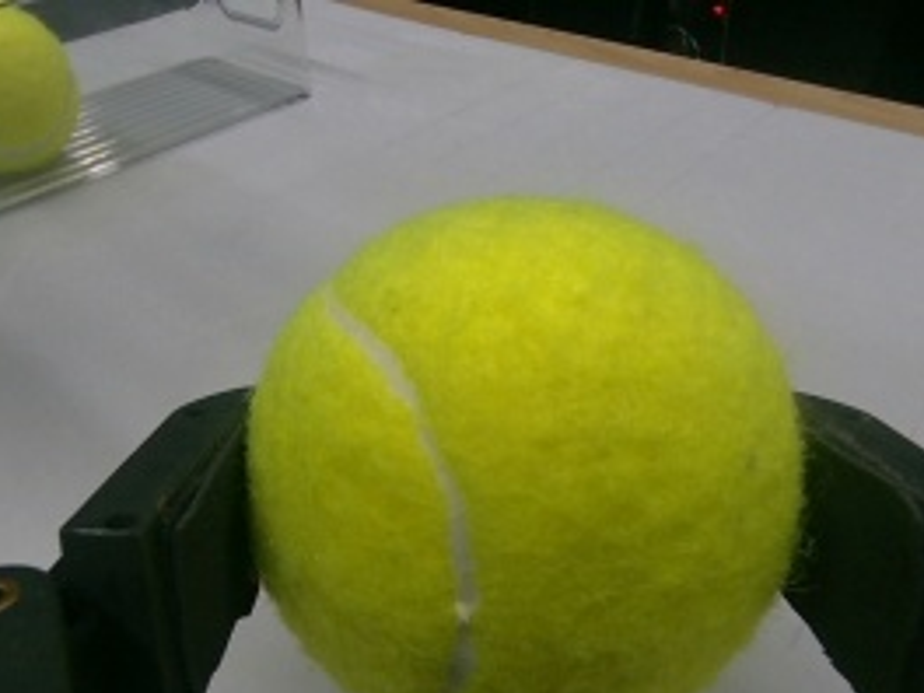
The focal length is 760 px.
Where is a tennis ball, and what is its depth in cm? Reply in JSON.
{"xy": [526, 439], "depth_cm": 6.4}
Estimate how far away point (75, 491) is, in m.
0.188
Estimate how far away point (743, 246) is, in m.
0.271
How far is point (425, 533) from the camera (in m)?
0.066
